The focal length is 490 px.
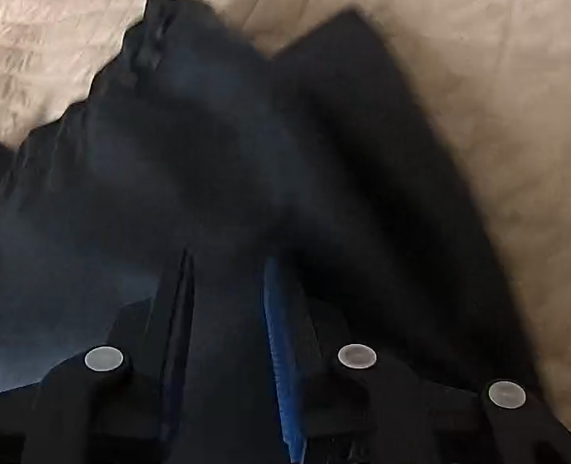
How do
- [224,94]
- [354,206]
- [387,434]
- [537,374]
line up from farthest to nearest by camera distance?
[224,94] → [354,206] → [537,374] → [387,434]

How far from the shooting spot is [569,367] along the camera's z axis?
9.4cm

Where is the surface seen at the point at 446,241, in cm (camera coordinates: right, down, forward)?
(3.8, 0.3, 11.1)

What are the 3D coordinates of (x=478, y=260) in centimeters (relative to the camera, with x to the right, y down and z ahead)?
(4.4, 0.8, 10.7)

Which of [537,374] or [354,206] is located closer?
[537,374]

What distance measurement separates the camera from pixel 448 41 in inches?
5.79

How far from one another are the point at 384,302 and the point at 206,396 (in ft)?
0.15

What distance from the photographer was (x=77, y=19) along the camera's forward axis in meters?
0.32

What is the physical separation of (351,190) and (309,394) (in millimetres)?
59

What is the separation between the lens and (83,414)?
0.07 meters

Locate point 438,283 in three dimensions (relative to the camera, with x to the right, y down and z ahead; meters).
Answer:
(0.035, 0.012, 0.108)

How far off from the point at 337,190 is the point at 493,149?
0.05 meters

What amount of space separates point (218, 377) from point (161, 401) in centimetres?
3.8

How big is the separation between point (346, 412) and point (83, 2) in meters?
0.36

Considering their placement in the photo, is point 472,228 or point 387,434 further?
point 472,228

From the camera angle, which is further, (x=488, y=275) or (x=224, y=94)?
(x=224, y=94)

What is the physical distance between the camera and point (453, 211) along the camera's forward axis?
11.3 centimetres

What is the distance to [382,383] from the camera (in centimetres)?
7.6

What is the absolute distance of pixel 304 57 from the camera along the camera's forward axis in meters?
0.15

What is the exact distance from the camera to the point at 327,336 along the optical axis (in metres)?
0.09

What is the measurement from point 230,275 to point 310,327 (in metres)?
0.04

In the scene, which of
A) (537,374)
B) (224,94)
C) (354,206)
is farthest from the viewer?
(224,94)

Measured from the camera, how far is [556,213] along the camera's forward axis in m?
0.11
